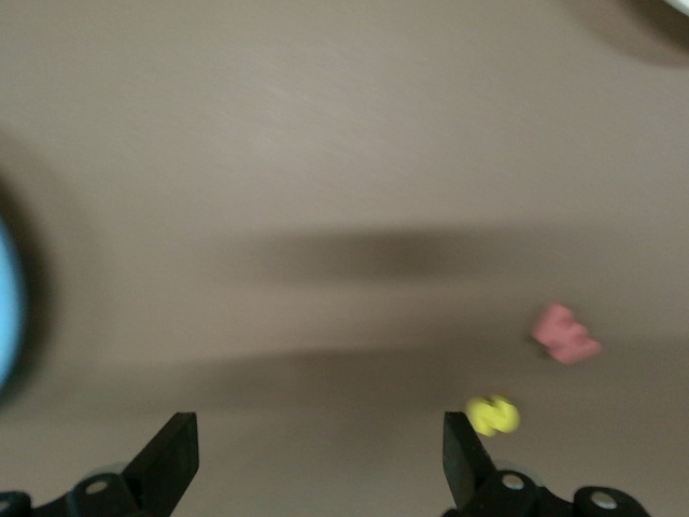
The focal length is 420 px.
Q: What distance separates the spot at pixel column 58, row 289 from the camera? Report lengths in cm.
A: ~24.4 centimeters
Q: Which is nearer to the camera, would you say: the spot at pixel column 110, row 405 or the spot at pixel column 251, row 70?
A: the spot at pixel column 251, row 70
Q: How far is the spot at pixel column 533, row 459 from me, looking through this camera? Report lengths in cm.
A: ~26.4 centimeters
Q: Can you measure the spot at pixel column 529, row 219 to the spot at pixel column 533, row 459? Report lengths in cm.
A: ~15.3 centimeters
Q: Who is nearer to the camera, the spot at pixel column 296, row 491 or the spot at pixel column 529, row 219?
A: the spot at pixel column 529, row 219
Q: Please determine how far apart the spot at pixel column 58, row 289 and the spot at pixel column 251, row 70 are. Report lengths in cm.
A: ~16.9 centimeters
